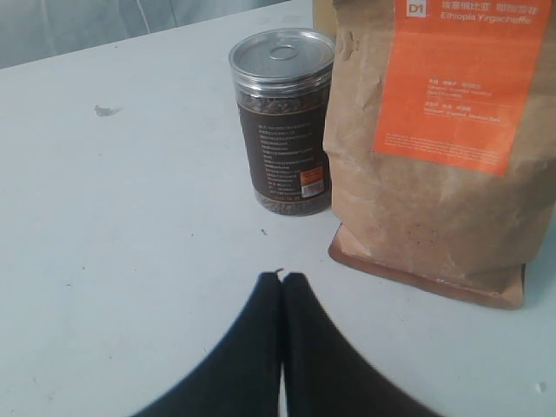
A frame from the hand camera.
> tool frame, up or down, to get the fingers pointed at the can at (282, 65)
up
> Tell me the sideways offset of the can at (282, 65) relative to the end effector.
right by 0.2 centimetres
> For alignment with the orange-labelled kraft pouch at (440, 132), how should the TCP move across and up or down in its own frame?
right by 7.9 centimetres, up by 2.4 centimetres
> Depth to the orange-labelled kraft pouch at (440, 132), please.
21.2 centimetres
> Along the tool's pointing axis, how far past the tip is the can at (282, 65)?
18.3 centimetres
